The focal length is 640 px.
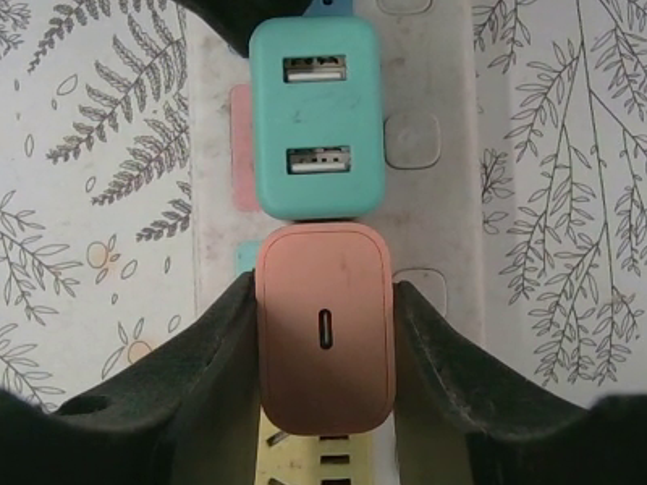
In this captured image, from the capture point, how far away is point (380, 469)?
0.560 ft

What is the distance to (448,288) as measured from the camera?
0.555ft

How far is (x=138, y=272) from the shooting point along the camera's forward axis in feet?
0.658

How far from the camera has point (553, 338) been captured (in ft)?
0.655

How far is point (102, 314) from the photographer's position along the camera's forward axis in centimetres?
20.1

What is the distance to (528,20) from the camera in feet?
0.646

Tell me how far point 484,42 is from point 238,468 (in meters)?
0.148

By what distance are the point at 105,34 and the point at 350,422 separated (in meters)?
0.144

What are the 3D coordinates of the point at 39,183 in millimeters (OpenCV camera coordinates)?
(-89, -19, 200)

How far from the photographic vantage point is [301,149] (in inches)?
4.85

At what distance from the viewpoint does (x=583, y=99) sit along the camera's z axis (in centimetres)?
19.7

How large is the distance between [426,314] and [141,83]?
12.8 centimetres

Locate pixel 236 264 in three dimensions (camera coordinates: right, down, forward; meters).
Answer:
(-0.023, 0.006, 0.169)

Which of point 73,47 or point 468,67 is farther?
point 73,47

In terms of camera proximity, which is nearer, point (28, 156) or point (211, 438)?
point (211, 438)

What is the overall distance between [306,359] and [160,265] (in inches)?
3.48

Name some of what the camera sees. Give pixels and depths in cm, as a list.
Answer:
- yellow socket [321,464]: 17.1 cm
- orange plug [325,350]: 12.8 cm
- teal plug [314,117]: 12.2 cm

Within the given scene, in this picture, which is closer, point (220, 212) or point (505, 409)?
point (505, 409)
